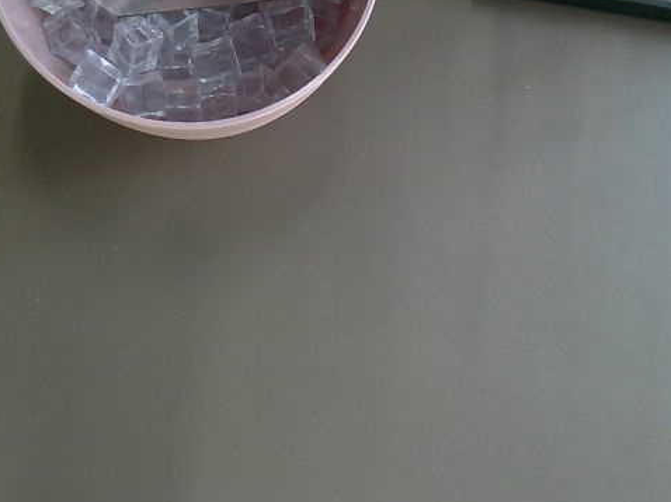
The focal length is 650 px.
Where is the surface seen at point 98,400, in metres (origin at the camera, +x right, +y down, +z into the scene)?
(-0.140, 0.088, 0.376)

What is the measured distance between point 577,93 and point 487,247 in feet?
0.41

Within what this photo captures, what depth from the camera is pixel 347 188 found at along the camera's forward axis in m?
0.41

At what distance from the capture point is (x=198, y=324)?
15.36 inches

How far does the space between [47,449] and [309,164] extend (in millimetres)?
232

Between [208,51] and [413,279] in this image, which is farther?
[413,279]

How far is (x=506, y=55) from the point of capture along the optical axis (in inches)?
17.39

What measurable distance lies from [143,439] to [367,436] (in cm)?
13.3

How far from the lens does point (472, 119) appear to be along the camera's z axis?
432 mm

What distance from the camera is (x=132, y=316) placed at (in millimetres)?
386

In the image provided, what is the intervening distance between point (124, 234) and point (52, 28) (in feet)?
0.41

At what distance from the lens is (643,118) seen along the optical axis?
44.7 cm

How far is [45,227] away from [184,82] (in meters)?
0.13

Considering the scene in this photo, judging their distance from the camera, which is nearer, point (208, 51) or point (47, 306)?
point (208, 51)

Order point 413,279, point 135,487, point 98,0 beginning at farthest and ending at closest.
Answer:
1. point 413,279
2. point 135,487
3. point 98,0

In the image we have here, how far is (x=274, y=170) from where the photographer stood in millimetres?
411

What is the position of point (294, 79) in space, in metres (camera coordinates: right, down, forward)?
(-0.022, -0.093, 0.349)

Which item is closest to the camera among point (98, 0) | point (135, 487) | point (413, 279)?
point (98, 0)

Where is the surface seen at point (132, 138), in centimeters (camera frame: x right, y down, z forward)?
(-12.8, -7.1, 40.3)

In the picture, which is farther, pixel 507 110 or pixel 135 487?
pixel 507 110

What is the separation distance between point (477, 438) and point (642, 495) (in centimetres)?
10.8

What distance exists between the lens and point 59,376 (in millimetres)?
376

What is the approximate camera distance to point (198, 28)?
1.164 feet
